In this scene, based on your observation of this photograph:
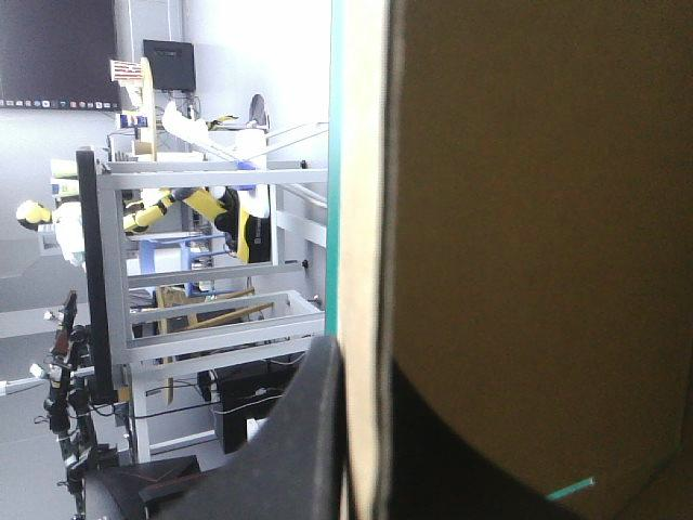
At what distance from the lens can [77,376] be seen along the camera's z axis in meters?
1.843

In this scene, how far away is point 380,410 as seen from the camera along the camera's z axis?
8.4 centimetres

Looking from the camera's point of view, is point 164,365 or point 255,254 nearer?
point 164,365

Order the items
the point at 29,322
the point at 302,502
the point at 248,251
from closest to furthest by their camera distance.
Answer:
the point at 302,502 < the point at 248,251 < the point at 29,322

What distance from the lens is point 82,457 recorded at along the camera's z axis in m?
1.962

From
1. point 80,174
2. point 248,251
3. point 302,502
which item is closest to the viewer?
point 302,502

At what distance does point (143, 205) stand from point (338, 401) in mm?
3628

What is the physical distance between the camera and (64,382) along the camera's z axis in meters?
1.797

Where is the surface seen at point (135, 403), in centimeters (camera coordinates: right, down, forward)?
(-73.2, 60.6, 191.8)

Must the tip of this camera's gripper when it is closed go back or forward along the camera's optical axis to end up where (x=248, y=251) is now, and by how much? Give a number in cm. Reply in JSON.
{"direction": "forward", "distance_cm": 315.0}

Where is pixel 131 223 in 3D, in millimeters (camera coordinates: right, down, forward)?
(-1311, -59, 3353)

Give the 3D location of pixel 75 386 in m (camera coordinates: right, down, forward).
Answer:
(-0.903, 0.519, 1.832)

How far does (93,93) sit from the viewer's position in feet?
17.947

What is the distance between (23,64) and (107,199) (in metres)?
4.477

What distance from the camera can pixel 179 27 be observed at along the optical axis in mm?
5774

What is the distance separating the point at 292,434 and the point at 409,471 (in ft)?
0.063

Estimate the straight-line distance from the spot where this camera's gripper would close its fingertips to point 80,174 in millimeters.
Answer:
1676

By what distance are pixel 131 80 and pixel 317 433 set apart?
12.272 feet

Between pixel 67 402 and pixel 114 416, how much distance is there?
45.9 centimetres

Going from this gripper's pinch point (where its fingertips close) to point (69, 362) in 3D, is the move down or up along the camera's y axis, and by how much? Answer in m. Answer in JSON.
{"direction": "down", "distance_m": 0.411}

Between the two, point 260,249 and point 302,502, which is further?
point 260,249

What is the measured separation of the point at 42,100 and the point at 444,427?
6.132 meters

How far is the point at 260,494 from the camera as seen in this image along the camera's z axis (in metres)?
0.063

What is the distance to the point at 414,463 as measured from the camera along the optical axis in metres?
0.070

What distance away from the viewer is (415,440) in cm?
7.5

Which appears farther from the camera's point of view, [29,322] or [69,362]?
[29,322]

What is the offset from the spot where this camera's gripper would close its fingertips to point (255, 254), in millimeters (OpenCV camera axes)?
(-537, 97, 3166)
